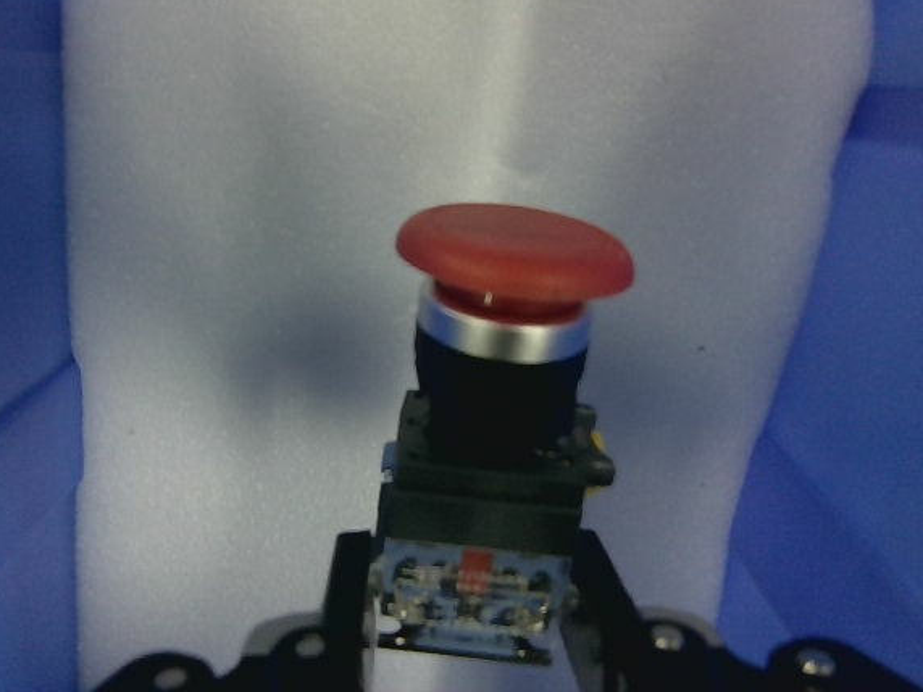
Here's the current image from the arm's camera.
Operator: If the red button @ (513, 257) got shoved away from the white foam @ (260, 160), would it move to the right from the camera's view? Return JSON.
Robot: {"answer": "yes"}
Operator: To slide the red button @ (513, 257) until it touches the white foam @ (260, 160), which way, left or right, must the red button @ (513, 257) be pushed as seen in the image? Return JSON.
Robot: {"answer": "left"}
